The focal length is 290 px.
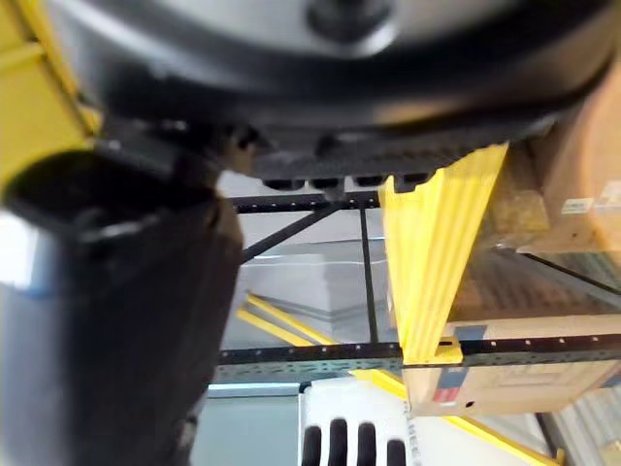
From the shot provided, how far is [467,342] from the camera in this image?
20.80 inches

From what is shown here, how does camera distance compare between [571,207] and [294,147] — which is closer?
[294,147]

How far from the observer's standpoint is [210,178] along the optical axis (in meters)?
0.065

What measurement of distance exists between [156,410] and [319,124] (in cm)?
6.7

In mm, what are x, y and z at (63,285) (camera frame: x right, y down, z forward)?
(-39, 7, 44)

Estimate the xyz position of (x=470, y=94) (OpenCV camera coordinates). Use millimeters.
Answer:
(26, -24, 49)

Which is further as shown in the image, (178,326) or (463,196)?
(463,196)

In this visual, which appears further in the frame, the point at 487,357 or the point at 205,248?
the point at 487,357

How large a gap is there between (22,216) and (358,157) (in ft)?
0.201

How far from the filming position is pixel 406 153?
66 millimetres

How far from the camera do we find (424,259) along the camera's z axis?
0.259m

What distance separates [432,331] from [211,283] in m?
0.349

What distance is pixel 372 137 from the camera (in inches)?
2.28

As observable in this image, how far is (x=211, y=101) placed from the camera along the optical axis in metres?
0.050

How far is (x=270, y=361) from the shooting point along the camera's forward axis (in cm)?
53.6

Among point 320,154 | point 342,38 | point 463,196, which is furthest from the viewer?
point 463,196

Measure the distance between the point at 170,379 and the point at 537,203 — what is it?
1.599ft

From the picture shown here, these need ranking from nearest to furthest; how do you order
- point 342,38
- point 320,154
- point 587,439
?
point 342,38
point 320,154
point 587,439

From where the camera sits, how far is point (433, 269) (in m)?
0.265

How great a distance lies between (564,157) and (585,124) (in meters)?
0.044

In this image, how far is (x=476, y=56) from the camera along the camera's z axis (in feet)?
0.149

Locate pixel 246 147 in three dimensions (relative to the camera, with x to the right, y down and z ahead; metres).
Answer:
(-0.015, -0.020, 0.063)
